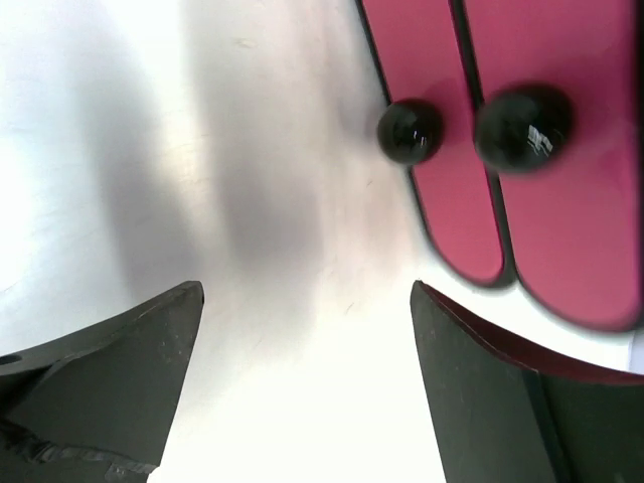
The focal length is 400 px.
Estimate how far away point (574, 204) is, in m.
0.128
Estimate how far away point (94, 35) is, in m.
0.147
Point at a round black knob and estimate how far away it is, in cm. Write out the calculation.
Location: (524, 126)
Opposite edges: (523, 86), (523, 171)
Span in pixels = 171 − 86 = 85 px
Real span ≈ 2.5 cm
Depth = focal length × real span / span in pixels = 400 × 2.5 / 85 = 11.8 cm
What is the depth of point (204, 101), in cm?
16.9
